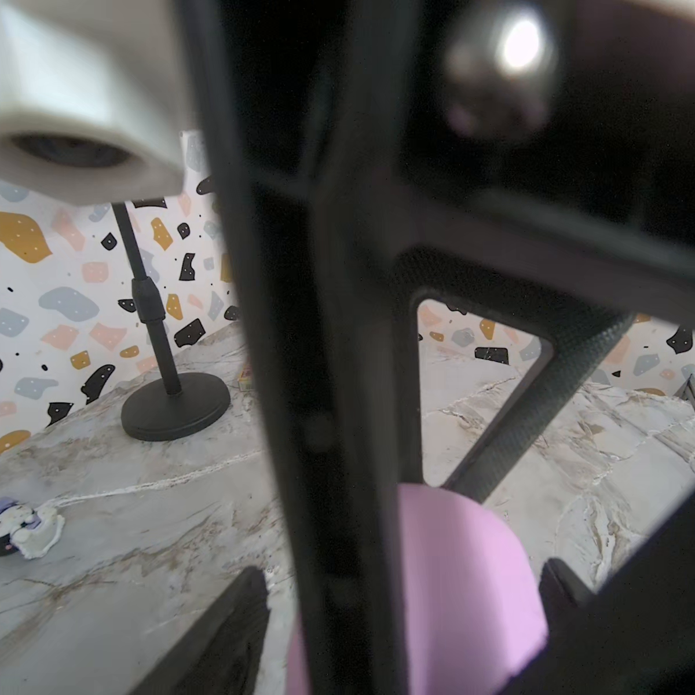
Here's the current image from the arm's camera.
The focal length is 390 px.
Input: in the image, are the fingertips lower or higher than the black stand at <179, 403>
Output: lower
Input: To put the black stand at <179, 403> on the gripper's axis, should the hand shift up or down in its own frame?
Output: down
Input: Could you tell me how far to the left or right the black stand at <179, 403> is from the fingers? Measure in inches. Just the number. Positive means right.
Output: -10.0
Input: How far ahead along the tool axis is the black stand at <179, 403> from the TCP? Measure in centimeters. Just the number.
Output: 32.9
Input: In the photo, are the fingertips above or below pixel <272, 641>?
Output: above
